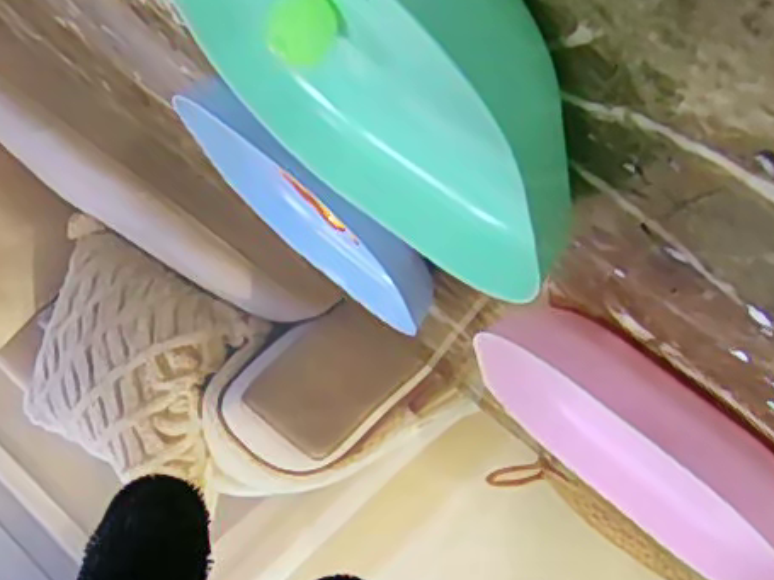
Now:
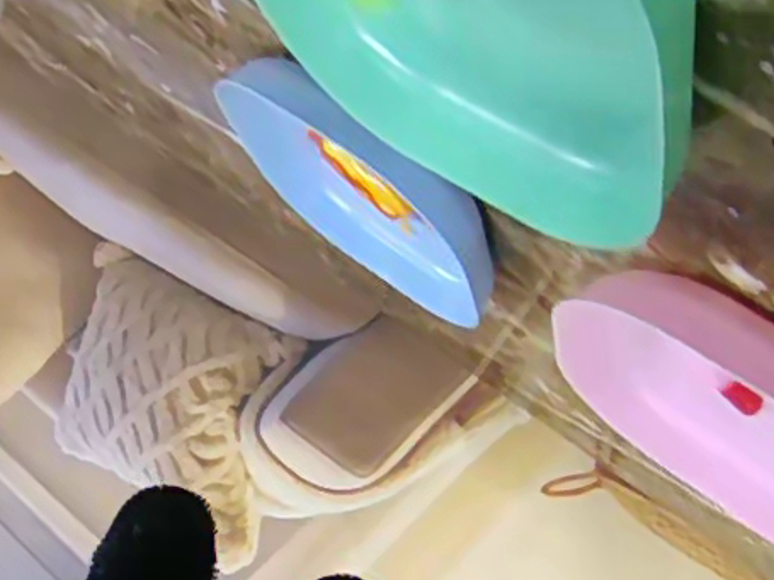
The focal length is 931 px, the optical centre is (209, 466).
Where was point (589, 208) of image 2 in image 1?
[489, 259]
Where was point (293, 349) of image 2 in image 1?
[257, 330]
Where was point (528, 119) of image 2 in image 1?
[440, 175]
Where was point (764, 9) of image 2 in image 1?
[621, 123]
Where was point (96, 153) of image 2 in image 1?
[72, 127]
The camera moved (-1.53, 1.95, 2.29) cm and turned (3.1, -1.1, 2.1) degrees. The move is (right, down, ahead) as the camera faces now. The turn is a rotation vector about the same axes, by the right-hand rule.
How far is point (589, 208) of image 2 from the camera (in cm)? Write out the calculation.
Same point in image 1: (489, 259)
Lens distortion: small
Corrected for the turn = (489, 259) rotated by (-3.1, 1.1, -2.1) degrees = (499, 300)
Parallax in y = 300 - 208 = 92 px
Pixels from centre = 300 - 466 = -166 px
Depth = (focal length × move down - pixels from centre × move ahead) / parallax = (931 × 1.95 - (-166) × 2.29) / 92 = (1815.45 - (-380.14)) / 92 = 2195.59 / 92 = 23.9 cm
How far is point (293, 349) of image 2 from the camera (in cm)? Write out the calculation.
Same point in image 1: (257, 330)
Lens distortion: small
Corrected for the turn = (257, 330) rotated by (-3.1, 1.1, -2.1) degrees = (271, 379)
Parallax in y = 379 - 349 = 30 px
Pixels from centre = 379 - 466 = -87 px
Depth = (focal length × move down - pixels from centre × move ahead) / parallax = (931 × 1.95 - (-87) × 2.29) / 30 = (1815.45 - (-199.23)) / 30 = 2014.68 / 30 = 67.2 cm
